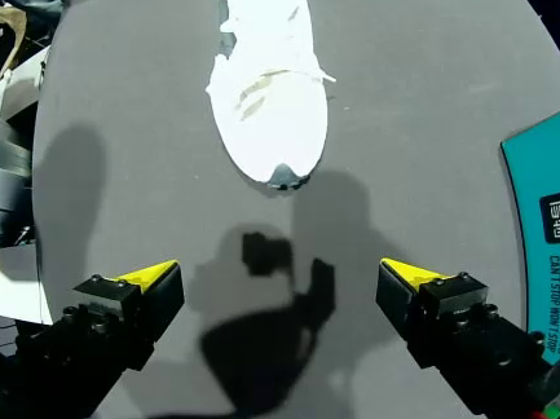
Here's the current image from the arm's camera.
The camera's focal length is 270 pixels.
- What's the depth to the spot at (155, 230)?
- 256 mm.
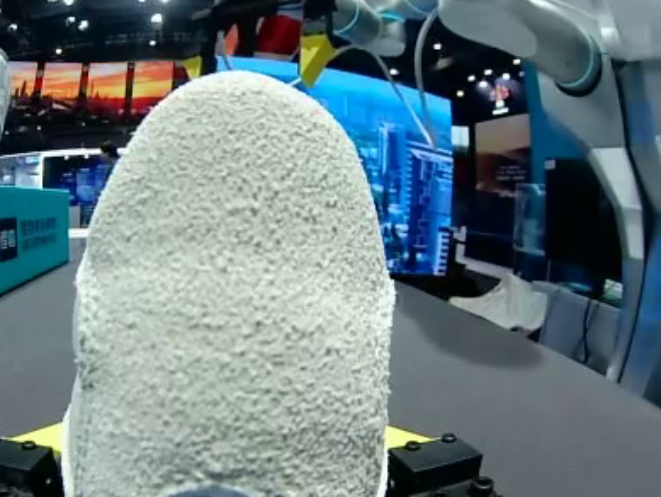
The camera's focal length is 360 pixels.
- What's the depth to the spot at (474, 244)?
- 5056 mm.
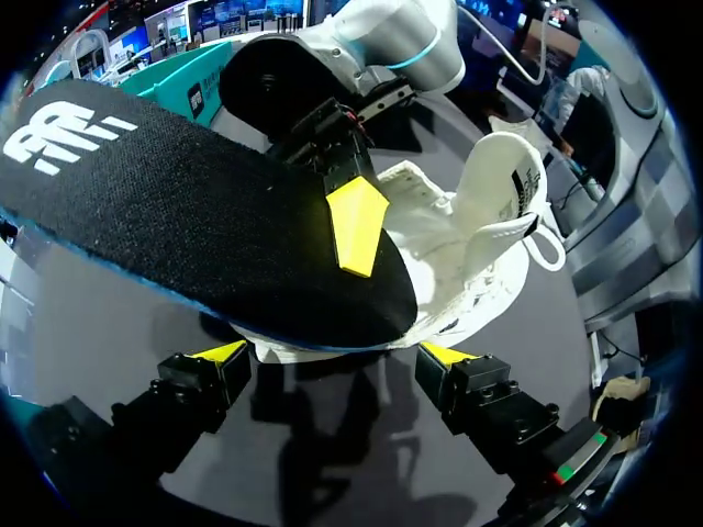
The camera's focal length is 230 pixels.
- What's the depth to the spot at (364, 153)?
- 109 mm.
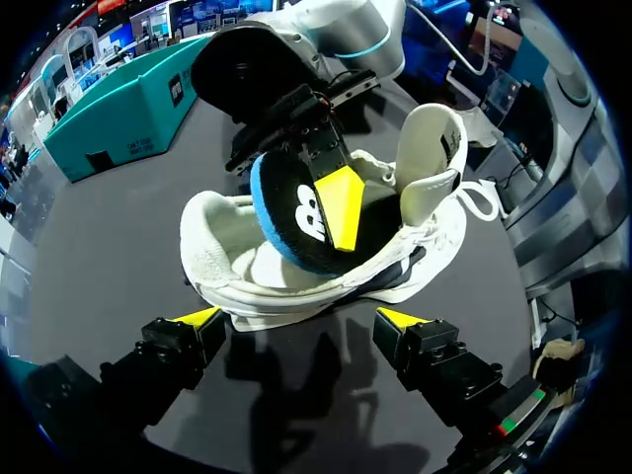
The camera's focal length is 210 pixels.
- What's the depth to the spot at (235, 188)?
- 241 mm.
